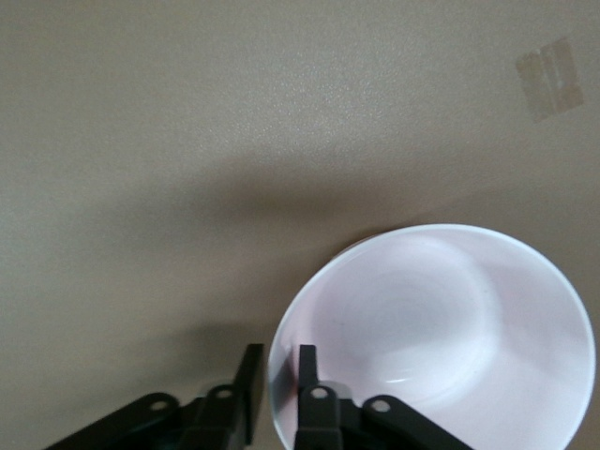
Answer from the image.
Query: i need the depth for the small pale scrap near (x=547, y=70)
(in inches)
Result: 6.0
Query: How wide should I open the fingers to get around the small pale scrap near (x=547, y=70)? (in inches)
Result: 0.9
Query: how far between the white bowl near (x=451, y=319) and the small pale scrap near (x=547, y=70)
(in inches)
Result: 4.5
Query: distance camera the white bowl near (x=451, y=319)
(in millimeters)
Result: 162
